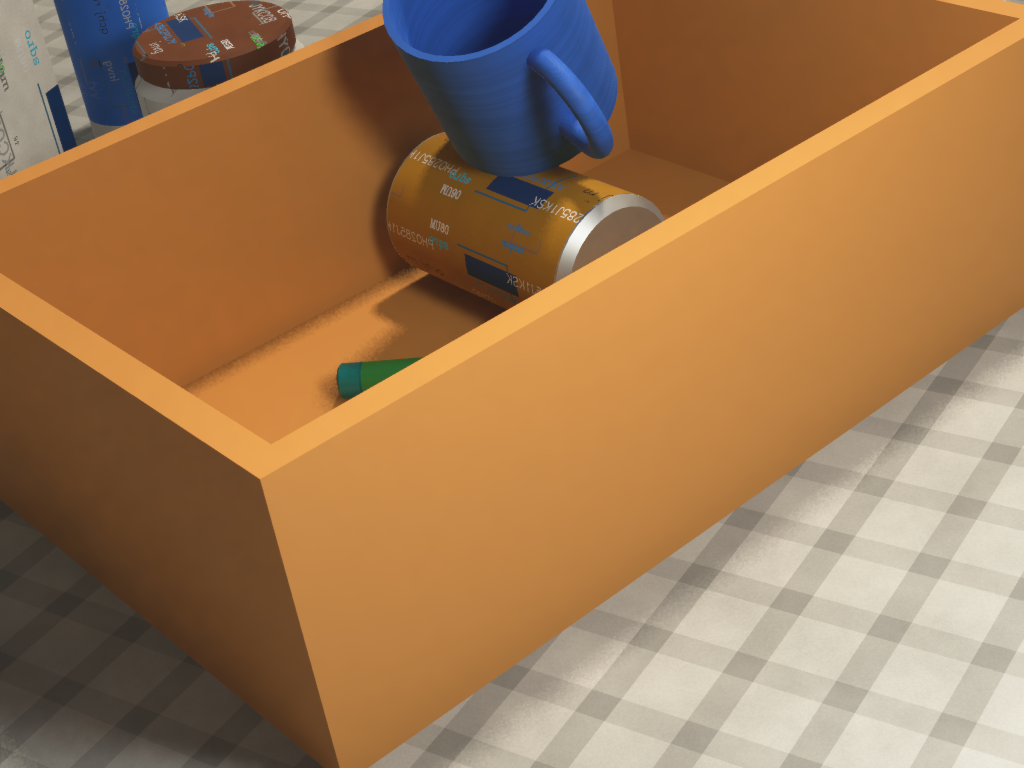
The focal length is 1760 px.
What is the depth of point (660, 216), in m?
0.74
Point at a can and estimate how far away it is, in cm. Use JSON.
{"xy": [505, 223], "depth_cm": 73.5}
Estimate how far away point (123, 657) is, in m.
0.63
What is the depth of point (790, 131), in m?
0.81
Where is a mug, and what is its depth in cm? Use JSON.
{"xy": [510, 78], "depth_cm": 69.5}
